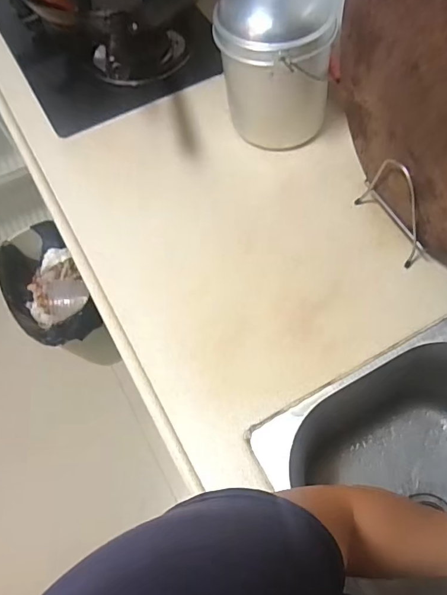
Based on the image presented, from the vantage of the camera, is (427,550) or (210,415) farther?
(210,415)

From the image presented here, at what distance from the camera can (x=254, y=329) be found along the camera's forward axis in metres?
0.673

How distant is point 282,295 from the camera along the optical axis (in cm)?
69.5

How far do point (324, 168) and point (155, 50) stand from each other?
472mm

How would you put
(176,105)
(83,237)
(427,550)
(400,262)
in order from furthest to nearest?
(176,105), (83,237), (400,262), (427,550)

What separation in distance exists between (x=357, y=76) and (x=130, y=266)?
45.0 centimetres

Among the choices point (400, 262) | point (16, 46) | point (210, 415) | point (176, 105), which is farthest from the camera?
point (16, 46)

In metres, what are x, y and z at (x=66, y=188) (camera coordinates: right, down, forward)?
(-0.275, -0.186, 0.867)

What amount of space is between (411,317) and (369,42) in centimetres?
37.1

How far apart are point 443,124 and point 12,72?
0.916 metres

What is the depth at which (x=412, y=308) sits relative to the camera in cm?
64.1

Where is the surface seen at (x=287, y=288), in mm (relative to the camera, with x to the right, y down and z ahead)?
(106, -11, 698)

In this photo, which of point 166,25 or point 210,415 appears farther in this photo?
point 166,25

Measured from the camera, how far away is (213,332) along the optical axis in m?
0.687

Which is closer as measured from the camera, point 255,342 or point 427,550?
point 427,550

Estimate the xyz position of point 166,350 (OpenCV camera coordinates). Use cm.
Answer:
(-8.4, 8.6, 67.3)

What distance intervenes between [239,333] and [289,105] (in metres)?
0.413

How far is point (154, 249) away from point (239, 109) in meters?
0.301

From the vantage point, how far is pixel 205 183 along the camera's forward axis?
2.811 feet

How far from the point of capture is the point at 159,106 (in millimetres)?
971

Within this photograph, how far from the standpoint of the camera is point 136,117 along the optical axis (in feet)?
3.146

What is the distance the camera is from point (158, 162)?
897 millimetres

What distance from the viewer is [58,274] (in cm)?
102.7
